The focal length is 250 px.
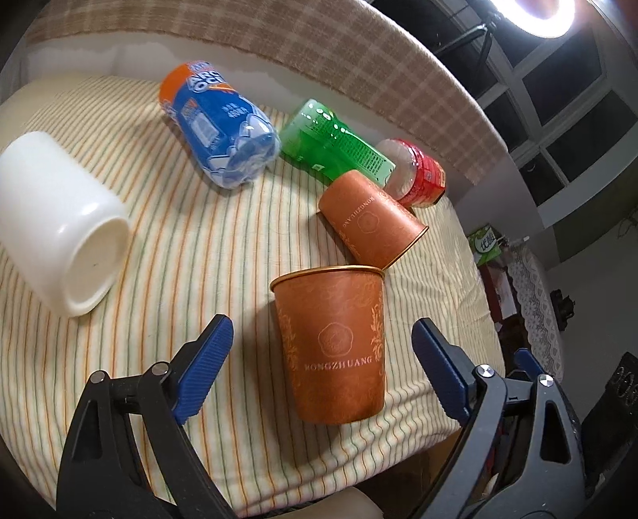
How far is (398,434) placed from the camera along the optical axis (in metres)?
0.163

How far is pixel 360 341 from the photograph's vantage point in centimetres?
11.9

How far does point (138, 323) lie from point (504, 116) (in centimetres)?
185.6

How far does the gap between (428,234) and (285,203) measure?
234mm

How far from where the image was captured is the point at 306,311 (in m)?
0.123

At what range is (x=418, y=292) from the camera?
10.62 inches

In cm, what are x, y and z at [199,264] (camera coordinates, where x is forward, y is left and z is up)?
(15.3, 8.1, -0.8)

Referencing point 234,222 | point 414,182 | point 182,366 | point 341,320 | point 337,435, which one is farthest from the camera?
point 414,182

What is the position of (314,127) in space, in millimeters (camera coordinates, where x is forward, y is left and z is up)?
(212, 4, 119)

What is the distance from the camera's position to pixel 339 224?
211mm

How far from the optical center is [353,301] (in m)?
0.123

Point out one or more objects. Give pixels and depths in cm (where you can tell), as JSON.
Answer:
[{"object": "orange paper cup", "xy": [334, 344], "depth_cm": 11.7}, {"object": "green bottle", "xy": [334, 145], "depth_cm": 22.4}, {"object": "blue bottle", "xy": [219, 131], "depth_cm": 14.5}, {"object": "red bottle", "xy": [415, 174], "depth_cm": 25.1}, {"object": "white jar", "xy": [60, 223]}]

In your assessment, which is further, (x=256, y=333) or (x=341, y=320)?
(x=256, y=333)

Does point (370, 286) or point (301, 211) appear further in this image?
point (301, 211)

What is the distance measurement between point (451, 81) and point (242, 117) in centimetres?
32.6

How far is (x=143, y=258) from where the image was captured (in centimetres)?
13.0

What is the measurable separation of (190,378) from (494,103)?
5.607 feet

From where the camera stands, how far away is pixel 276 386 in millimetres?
142
